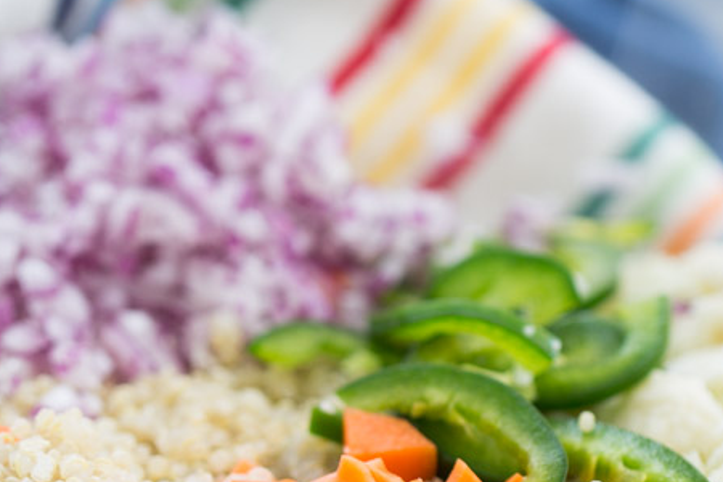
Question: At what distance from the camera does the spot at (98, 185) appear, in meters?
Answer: 0.353 m.

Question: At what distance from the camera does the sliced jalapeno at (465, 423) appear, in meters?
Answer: 0.320 m.

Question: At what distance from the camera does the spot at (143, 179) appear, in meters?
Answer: 0.356 m.

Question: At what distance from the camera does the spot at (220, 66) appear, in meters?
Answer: 0.368 m.

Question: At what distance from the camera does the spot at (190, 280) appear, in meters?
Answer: 0.352 m.

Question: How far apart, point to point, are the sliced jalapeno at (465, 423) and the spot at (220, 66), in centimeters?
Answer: 7.6 cm.

